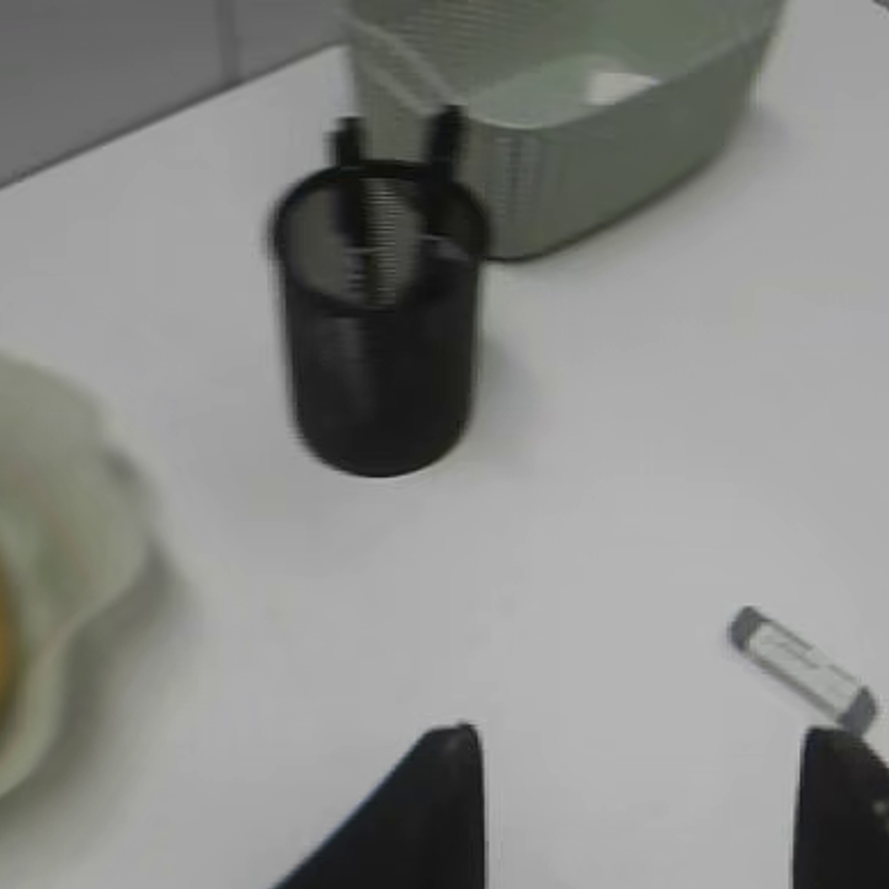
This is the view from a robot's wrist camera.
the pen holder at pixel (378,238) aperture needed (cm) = 7.0
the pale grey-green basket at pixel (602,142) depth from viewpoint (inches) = 20.6
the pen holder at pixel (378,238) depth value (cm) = 44.8
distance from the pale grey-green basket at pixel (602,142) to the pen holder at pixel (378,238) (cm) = 13.1
